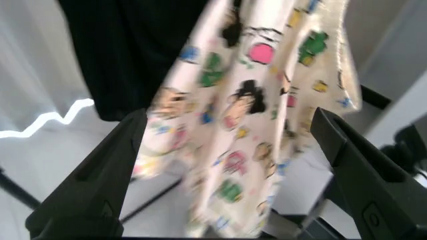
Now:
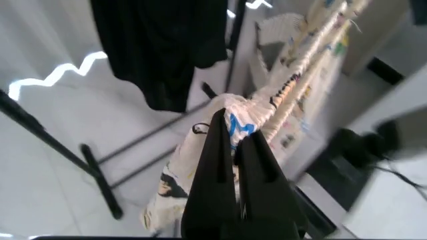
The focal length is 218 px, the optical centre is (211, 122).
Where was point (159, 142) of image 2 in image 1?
[150, 189]
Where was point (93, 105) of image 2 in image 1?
[75, 154]
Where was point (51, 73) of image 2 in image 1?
[32, 123]
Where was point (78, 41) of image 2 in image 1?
[63, 89]
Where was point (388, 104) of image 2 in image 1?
[392, 121]
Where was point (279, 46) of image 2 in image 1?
hidden
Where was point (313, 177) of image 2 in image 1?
[337, 204]
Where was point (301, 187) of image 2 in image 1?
[327, 219]
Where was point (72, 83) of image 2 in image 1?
[54, 132]
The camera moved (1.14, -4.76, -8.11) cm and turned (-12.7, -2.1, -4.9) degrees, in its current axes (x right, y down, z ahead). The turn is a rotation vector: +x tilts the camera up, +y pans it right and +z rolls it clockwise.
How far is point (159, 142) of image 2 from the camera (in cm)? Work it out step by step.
In image 1: (150, 189)
Lens distortion: small
With the camera's turn undone = (150, 189) rotated by (12.7, 2.1, 4.9) degrees = (158, 134)
Shift in y = 134 - 142 = -8 px, too small to triangulate
Depth by eye: about 110.2 cm
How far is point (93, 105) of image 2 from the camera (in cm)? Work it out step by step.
In image 1: (75, 154)
Lens distortion: small
With the camera's turn undone = (75, 154) rotated by (12.7, 2.1, 4.9) degrees = (86, 94)
Shift in y = 94 - 105 = -11 px
Pixels from centre = 94 - 122 = -28 px
Depth = (focal length * move down - pixels from centre * move ahead) / shift = (218 * (-4.76) - (-28) * (-8.11)) / (-11) = (-1037.68 - 227.08) / (-11) = -1264.76 / (-11) = 115.0 cm
